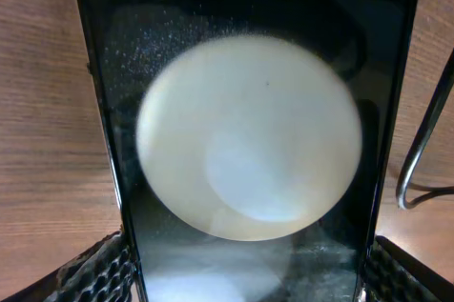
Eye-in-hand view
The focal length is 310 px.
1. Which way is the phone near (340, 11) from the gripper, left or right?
right
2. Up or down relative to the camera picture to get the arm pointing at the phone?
up
